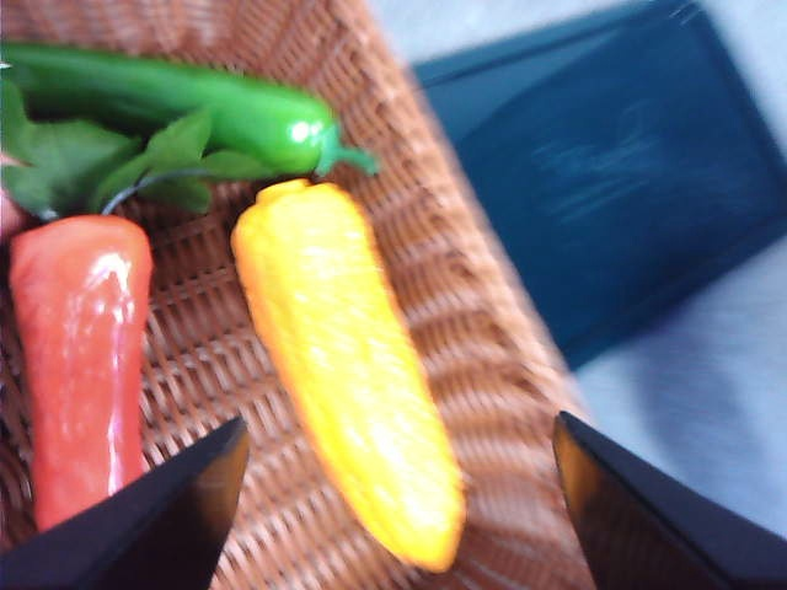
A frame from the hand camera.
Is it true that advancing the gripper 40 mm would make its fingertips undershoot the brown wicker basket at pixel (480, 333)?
Yes

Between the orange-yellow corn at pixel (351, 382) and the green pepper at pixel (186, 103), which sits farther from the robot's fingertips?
The green pepper

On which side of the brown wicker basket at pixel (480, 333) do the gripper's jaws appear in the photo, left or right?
Left

